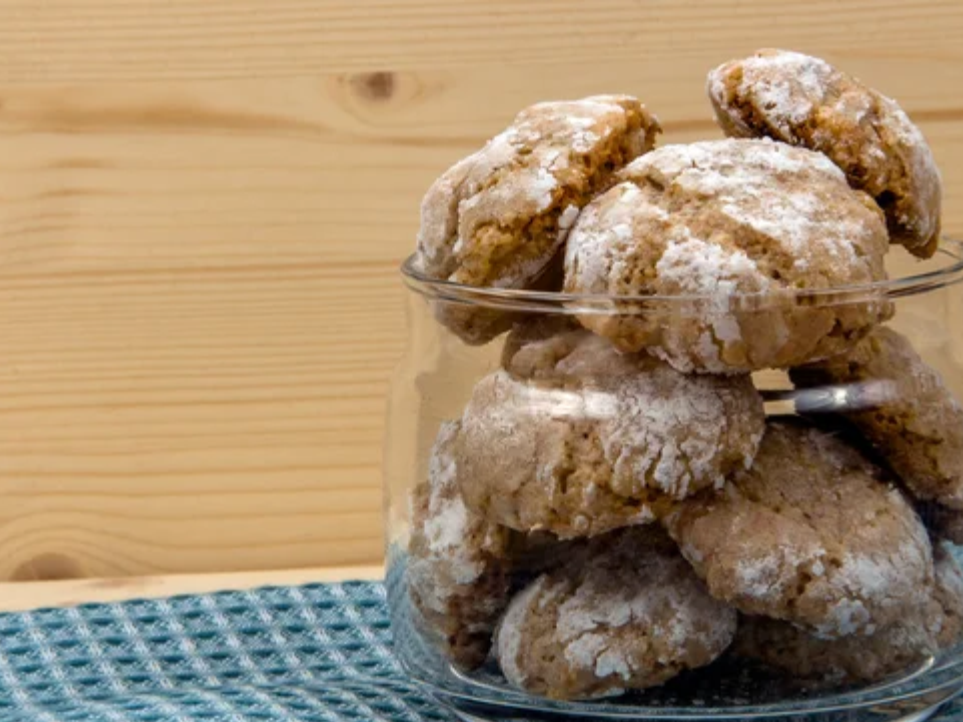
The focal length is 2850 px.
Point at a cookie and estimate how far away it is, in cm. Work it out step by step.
Position in the image: (729, 257)
Edges: (565, 257), (881, 257)
Size in the image = 881 - 565 = 316 px
True size ≈ 5.2 cm
Distance = focal length * true size / size in the image = 2850 * 5.2 / 316 = 46.9 cm
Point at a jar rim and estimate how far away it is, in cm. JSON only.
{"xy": [533, 301], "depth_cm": 48.1}
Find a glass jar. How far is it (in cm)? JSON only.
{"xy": [697, 511], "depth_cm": 47.7}
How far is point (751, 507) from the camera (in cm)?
47.8
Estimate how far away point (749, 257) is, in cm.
46.7
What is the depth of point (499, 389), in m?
0.489
